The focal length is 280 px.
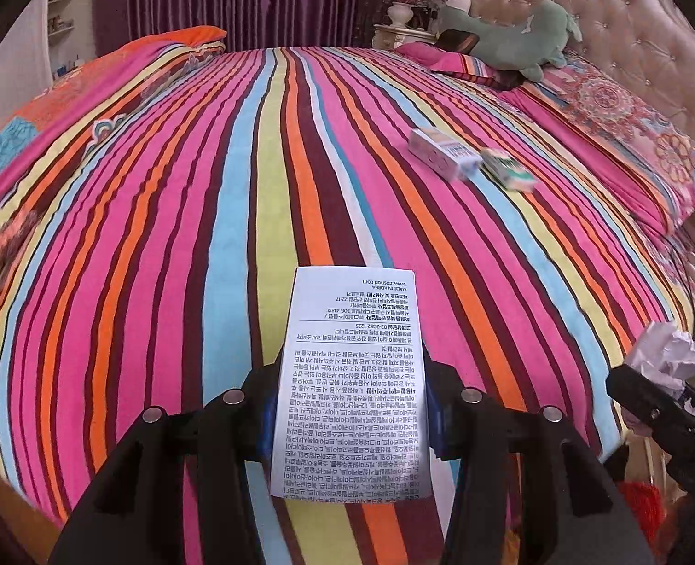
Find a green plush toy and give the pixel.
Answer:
(513, 37)

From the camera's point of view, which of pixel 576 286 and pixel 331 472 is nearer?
pixel 331 472

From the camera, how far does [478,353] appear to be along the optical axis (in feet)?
0.55

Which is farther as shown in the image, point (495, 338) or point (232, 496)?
point (495, 338)

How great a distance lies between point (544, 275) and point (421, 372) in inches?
8.29

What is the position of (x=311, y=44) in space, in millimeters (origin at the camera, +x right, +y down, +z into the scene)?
(-344, -2180, 1905)

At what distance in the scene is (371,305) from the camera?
0.10 metres

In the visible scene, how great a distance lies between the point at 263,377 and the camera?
8.6cm

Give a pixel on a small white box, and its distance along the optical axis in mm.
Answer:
(352, 382), 80 mm

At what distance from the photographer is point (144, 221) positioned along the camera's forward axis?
21.5 centimetres

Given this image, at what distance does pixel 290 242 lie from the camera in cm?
21.1

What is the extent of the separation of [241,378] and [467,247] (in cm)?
20.0

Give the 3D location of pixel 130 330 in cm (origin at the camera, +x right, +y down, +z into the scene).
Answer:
(-15.3, 3.5, 15.4)

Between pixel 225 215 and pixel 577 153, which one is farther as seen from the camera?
pixel 577 153

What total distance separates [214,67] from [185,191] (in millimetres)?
808

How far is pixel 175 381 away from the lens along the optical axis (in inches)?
5.54

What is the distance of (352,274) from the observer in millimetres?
104

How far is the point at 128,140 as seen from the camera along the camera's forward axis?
0.32 meters

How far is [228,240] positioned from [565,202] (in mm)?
425
